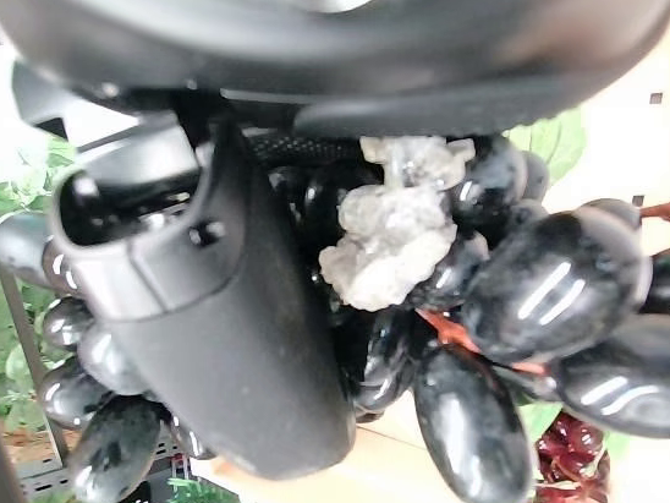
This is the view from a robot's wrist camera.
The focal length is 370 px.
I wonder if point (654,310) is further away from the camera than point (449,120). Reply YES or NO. YES
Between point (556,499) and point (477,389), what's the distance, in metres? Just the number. 0.256
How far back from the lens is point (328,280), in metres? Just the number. 0.075
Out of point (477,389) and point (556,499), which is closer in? point (477,389)
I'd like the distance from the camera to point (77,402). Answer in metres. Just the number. 0.089
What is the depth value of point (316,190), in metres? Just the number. 0.079
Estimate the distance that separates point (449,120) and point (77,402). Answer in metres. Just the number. 0.105
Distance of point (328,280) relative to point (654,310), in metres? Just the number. 0.070
